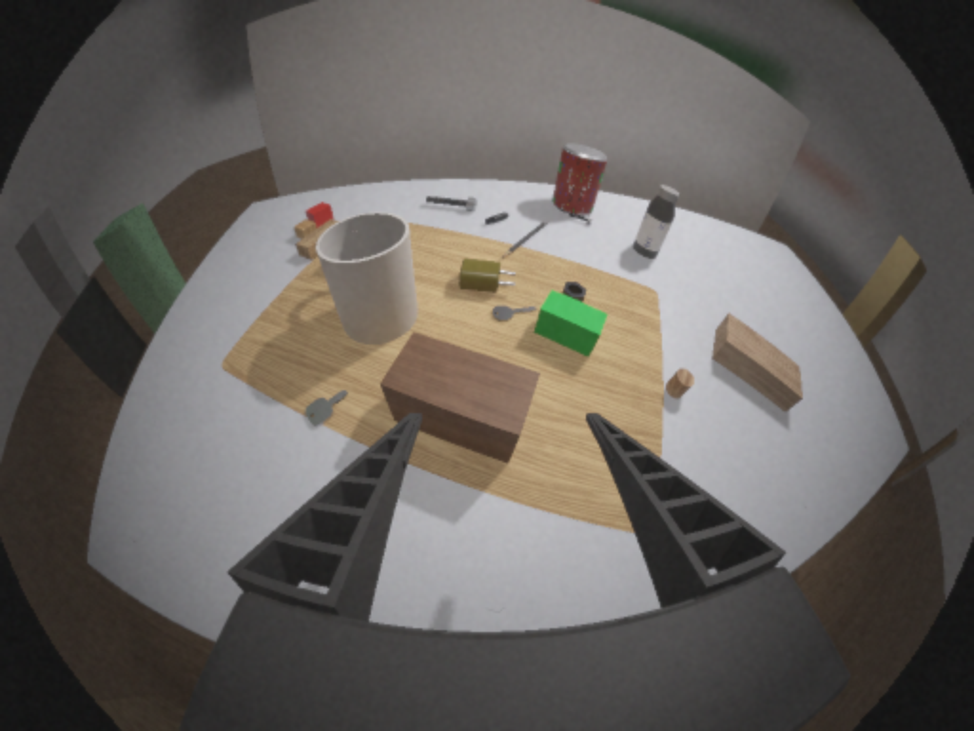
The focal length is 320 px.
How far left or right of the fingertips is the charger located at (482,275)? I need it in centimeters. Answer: left: 1.3 centimeters
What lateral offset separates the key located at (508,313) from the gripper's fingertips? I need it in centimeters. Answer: right: 1.5 centimeters
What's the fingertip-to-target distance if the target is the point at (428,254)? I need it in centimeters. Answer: about 29.8 centimeters
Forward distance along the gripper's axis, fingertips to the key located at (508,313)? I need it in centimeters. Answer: about 19.2 centimeters
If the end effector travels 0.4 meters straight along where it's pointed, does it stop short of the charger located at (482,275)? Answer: no
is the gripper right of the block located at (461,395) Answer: yes
